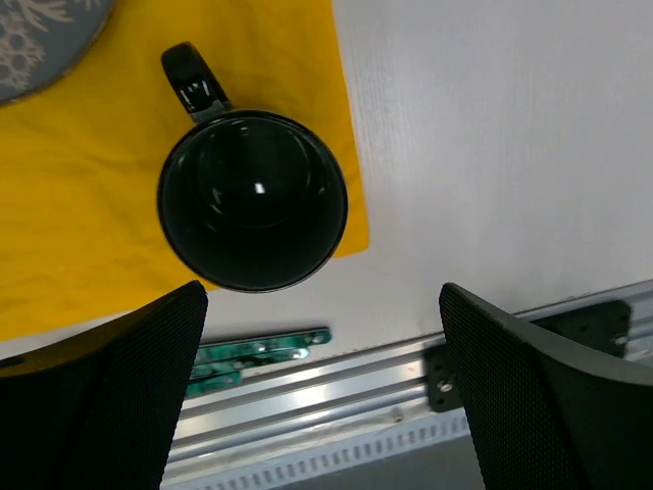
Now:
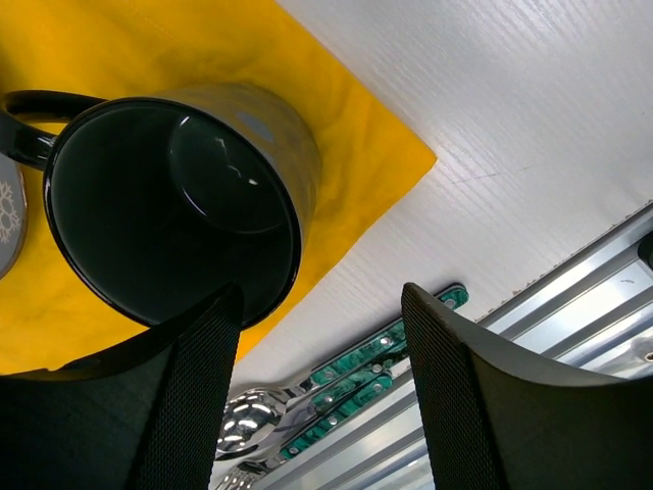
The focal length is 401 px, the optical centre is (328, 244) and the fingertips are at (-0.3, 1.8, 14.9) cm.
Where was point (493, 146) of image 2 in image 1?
[395, 258]
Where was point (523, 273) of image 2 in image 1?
[366, 339]
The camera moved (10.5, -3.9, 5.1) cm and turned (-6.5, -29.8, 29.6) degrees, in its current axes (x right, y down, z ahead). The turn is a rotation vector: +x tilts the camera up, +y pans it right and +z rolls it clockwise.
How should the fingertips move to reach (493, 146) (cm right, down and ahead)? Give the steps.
Same point in image 1: (395, 258)
Lens distortion: small
Without the rotation = (395, 258) rotated by (6.5, 29.8, -29.6) degrees = (630, 102)
Disparity in x = 630 - 493 = 137 px
Pixels from centre = 630 - 328 = 302 px
Depth = (focal length * move right - pixels from centre * move ahead) / disparity = (401 * 10.5 - 302 * 5.1) / 137 = (4210.5 - 1540.2) / 137 = 2670.3 / 137 = 19.5 cm
Right of the camera = (x - centre x) * depth / focal length = (493 - 328) * 19.5 / 401 = 8.0 cm
Down from the camera = (y - centre y) * depth / focal length = (146 - 244) * 19.5 / 401 = -4.8 cm
From the fingertips = (right, down, depth) - fingertips = (8.0, -4.8, 19.5) - (-0.3, 1.8, 14.9) = (8.3, -6.6, 4.6) cm
Between the fingers? no
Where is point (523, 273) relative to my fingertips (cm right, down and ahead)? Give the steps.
Same point in image 1: (366, 339)
Lens distortion: small
Without the rotation = (366, 339) rotated by (6.5, 29.8, -29.6) degrees = (642, 210)
Disparity in x = 642 - 523 = 119 px
Pixels from centre = 642 - 328 = 314 px
Depth = (focal length * move right - pixels from centre * move ahead) / disparity = (401 * 10.5 - 314 * 5.1) / 119 = (4210.5 - 1601.4) / 119 = 2609.1 / 119 = 21.9 cm
Right of the camera ≈ 10.8 cm
Down from the camera ≈ 1.6 cm
From the fingertips = (right, down, depth) - fingertips = (10.8, 1.6, 21.9) - (-0.3, 1.8, 14.9) = (11.1, -0.2, 7.0) cm
Between the fingers? no
